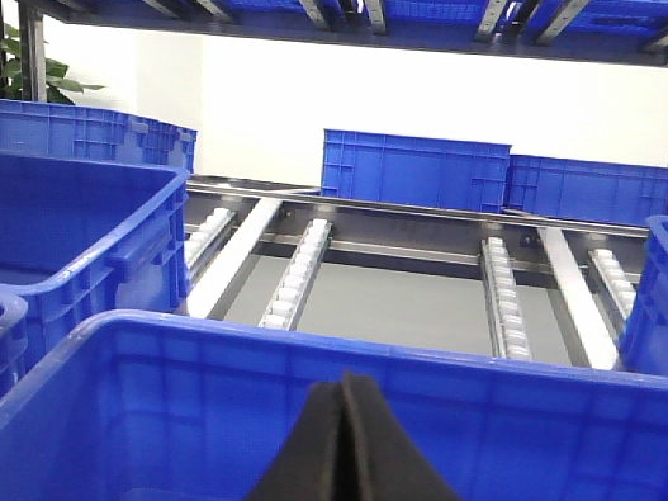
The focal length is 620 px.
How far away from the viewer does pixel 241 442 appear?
456 millimetres

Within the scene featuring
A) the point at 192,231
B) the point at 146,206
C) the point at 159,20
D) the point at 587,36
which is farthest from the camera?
the point at 159,20

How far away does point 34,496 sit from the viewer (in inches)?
14.48

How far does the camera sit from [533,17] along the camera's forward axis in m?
1.545

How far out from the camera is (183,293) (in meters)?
0.744

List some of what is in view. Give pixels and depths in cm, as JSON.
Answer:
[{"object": "blue crate", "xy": [501, 370], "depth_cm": 40.1}]

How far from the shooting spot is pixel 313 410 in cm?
10.0

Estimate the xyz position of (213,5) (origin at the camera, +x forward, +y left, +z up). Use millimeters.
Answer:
(1632, 312, 634)

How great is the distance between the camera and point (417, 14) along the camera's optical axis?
1612 mm

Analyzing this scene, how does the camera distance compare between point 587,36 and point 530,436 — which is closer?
point 530,436

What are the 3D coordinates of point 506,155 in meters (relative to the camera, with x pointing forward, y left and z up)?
(1.284, -0.356, 0.196)

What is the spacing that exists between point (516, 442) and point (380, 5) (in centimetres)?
129.0

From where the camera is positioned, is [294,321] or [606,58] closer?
[294,321]

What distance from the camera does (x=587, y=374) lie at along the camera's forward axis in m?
0.397

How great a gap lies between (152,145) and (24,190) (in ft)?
3.063

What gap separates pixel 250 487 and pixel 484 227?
651 millimetres

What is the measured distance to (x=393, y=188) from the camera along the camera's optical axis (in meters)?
1.328

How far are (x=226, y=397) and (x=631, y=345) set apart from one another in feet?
1.455
